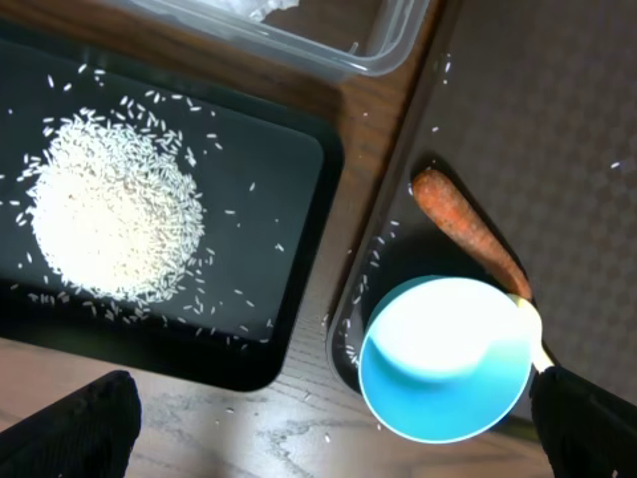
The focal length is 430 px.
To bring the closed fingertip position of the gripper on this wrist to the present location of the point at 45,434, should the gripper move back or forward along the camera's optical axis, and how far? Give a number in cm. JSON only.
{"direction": "back", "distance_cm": 2.8}

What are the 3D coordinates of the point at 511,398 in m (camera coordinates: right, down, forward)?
(0.134, 0.111, 0.293)

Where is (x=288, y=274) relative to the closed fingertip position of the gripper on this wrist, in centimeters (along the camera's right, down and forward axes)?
(-2.4, -0.8, 22.1)

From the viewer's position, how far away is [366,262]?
316 millimetres

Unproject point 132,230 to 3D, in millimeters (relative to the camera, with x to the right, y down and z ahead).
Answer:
(-129, -6, 302)

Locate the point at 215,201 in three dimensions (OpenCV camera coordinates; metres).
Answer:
(-0.071, -0.026, 0.302)

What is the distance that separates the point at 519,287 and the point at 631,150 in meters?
0.132

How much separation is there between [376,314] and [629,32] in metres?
0.270

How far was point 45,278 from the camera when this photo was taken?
1.003 ft

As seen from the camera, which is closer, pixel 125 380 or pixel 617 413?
pixel 617 413

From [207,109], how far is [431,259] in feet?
0.625

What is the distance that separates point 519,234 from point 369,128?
13.9cm

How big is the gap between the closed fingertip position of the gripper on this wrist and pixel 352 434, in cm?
28.2

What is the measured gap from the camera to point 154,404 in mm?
333

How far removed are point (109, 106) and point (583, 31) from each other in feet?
1.082

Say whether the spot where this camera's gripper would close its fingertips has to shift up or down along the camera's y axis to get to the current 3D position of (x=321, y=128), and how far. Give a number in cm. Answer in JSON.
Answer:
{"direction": "up", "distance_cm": 11.0}

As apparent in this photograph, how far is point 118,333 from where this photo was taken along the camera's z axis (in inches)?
12.25

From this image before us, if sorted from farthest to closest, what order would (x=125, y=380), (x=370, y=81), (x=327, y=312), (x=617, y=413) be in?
(x=327, y=312), (x=370, y=81), (x=125, y=380), (x=617, y=413)

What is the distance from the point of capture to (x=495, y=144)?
30.6cm

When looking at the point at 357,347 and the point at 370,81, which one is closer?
the point at 370,81

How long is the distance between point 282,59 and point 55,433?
26.7 centimetres

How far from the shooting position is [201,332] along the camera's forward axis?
1.050 ft

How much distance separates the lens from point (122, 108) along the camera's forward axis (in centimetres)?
28.7

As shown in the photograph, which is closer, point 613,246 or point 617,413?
point 617,413

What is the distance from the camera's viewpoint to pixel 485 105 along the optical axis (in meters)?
0.301

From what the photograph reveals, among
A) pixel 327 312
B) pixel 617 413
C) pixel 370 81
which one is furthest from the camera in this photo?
pixel 327 312

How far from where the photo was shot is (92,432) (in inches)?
3.13
